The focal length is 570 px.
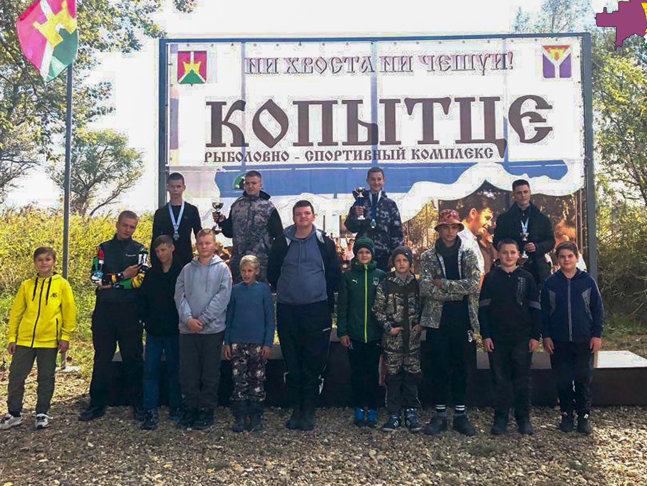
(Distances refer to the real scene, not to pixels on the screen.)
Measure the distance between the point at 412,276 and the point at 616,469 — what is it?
2.01 meters

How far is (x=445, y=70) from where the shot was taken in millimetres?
6407

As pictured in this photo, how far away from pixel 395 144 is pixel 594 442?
3525 millimetres

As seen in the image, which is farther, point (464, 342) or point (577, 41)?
point (577, 41)

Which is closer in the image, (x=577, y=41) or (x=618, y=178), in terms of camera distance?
(x=577, y=41)

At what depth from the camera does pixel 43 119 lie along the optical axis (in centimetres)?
1922

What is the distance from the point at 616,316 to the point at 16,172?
25.2 metres

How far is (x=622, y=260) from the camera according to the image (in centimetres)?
1014

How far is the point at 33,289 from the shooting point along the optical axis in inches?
185

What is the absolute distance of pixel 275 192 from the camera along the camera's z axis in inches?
249

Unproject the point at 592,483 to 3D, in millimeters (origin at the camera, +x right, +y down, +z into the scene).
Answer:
(1782, 1592, 3769)

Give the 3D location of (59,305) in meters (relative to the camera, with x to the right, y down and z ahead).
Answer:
(-2.23, 0.52, 4.75)

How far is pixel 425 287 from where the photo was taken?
183 inches

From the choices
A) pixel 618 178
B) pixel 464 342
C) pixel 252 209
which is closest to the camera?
pixel 464 342

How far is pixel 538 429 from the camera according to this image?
4811 millimetres

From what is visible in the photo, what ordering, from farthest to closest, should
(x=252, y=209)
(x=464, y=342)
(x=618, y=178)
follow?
(x=618, y=178) > (x=252, y=209) > (x=464, y=342)

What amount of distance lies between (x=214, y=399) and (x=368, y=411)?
131 cm

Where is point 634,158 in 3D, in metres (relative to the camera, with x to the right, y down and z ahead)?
(7.12, -1.93, 13.06)

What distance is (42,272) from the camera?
15.6 ft

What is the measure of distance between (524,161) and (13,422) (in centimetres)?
567

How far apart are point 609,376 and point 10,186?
26773 mm

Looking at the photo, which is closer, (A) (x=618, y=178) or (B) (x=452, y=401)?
(B) (x=452, y=401)

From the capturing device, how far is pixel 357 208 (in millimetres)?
5400
